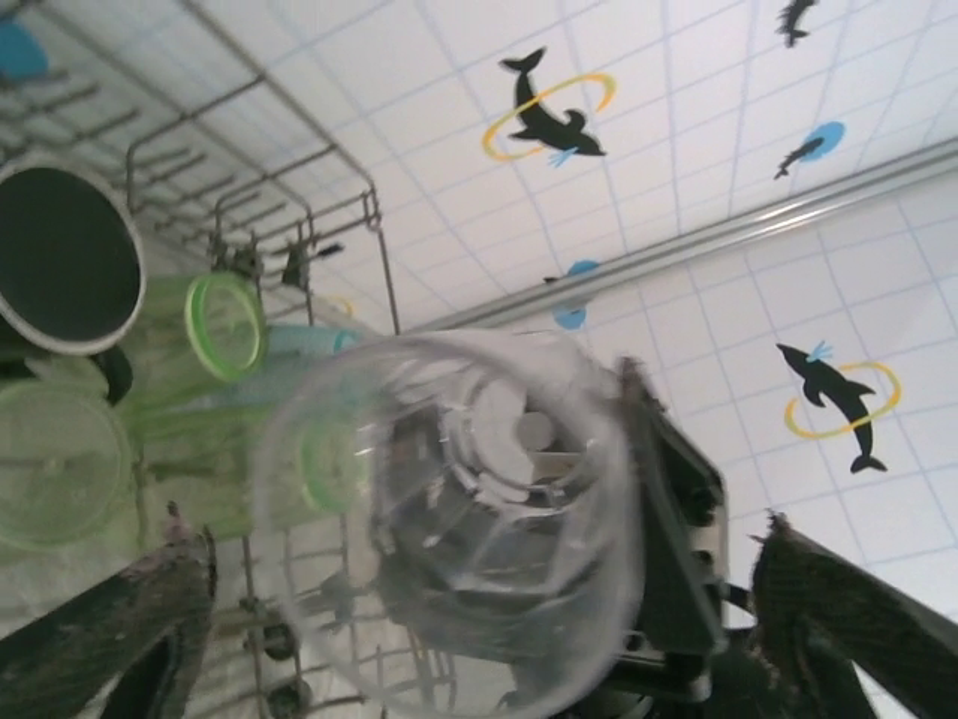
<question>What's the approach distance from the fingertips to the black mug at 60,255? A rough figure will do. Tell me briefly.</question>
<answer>Estimated 0.16 meters.</answer>
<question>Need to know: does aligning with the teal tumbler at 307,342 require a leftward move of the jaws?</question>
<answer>yep</answer>
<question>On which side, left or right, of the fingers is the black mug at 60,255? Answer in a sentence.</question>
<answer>Pretty sure it's left.</answer>
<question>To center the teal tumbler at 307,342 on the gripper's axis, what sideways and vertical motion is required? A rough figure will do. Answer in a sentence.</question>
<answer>It's 0.12 meters to the left and 0.11 meters down in the gripper's frame.</answer>
